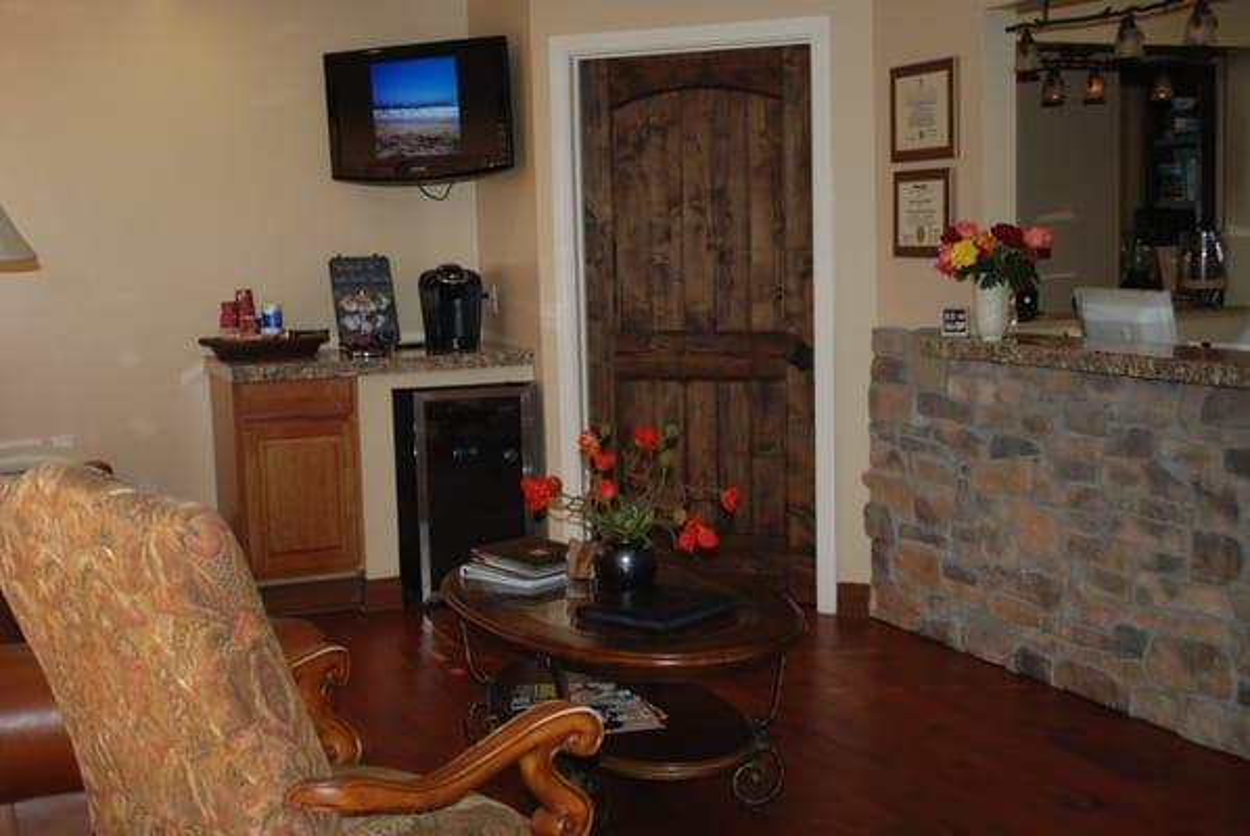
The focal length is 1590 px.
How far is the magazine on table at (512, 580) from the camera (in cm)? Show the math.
Opposite edges: (459, 574), (567, 584)
Real size ≈ 27.4 cm
Size in the image = √((567 - 459)² + (584 - 574)²) = 108 px
Distance from the camera = focal length × real size / size in the image = 1590 × 27.4 / 108 = 403.4 cm
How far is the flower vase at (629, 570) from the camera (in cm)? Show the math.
Opposite edges: (594, 567), (656, 567)
Real size ≈ 15.2 cm
Size in the image = 656 - 594 = 62 px
Distance from the camera = focal length × real size / size in the image = 1590 × 15.2 / 62 = 389.8 cm
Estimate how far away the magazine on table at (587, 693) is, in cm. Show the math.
Opposite edges: (511, 690), (666, 719)
Real size ≈ 38.8 cm
Size in the image = √((666 - 511)² + (719 - 690)²) = 158 px
Distance from the camera = focal length × real size / size in the image = 1590 × 38.8 / 158 = 390.5 cm
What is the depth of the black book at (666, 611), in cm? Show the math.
Opposite edges: (582, 623), (730, 594)
Real size ≈ 34.8 cm
Size in the image = √((730 - 582)² + (623 - 594)²) = 151 px
Distance from the camera = focal length × real size / size in the image = 1590 × 34.8 / 151 = 366.4 cm
